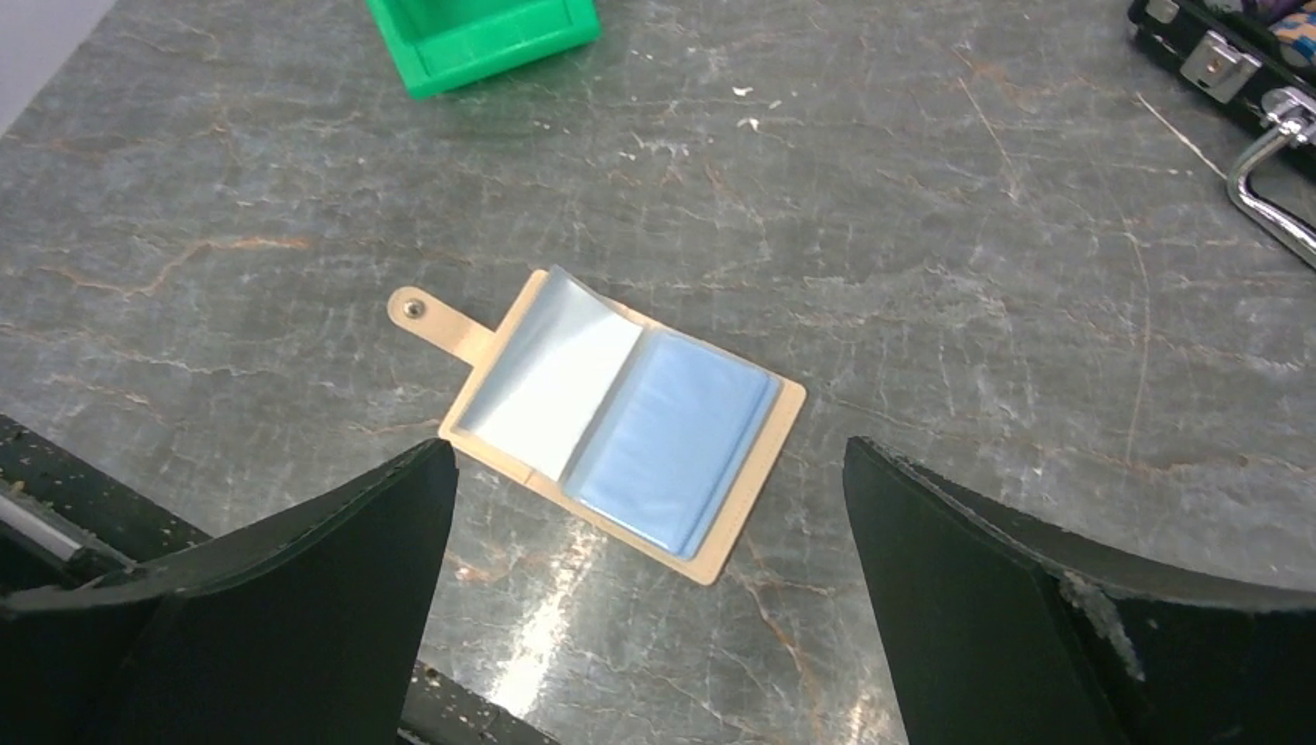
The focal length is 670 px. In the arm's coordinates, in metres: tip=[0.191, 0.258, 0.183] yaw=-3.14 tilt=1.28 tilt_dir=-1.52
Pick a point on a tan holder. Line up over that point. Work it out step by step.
Tan holder: at (422, 314)
Going straight down, the gripper lands at: (717, 552)
Gap right in the image ≈ -0.143 m
Gap up in the image ≈ 0.117 m
Image right, in the arm's axes = (cos(yaw), sin(yaw)) = (cos(-3.14), sin(-3.14)) = (-1.000, -0.002)
Image up, in the arm's axes = (-sin(yaw), cos(yaw)) = (0.002, -1.000)
Move = gap right × image right + gap up × image up = -0.143 × (-1.000, -0.002) + 0.117 × (0.002, -1.000) = (0.143, -0.117) m
Goal = tip + move = (0.191, 0.258) + (0.143, -0.117) = (0.334, 0.141) m
Length of the move = √(0.143² + (-0.117)²) = 0.185 m
Lined up to begin with (within 0.02 m)? 0.185 ≥ 0.02, so no
